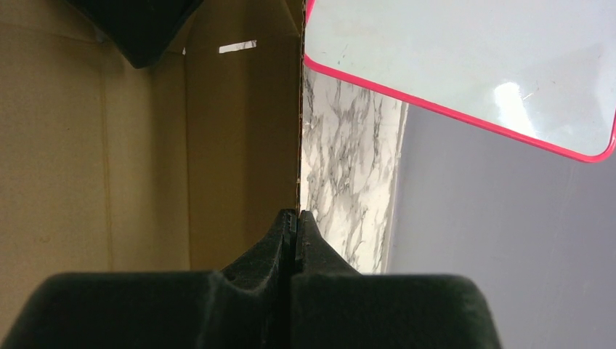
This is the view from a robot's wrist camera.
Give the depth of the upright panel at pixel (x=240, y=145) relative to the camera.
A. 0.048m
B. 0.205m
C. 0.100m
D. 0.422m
B.
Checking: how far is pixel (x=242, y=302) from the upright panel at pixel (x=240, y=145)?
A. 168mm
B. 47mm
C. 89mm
A.
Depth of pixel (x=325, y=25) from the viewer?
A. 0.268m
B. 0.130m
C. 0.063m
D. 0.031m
A.
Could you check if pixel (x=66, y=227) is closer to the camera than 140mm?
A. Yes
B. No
B.
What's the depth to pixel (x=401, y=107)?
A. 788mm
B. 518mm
B.
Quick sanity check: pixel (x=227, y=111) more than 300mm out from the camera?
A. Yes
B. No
B.
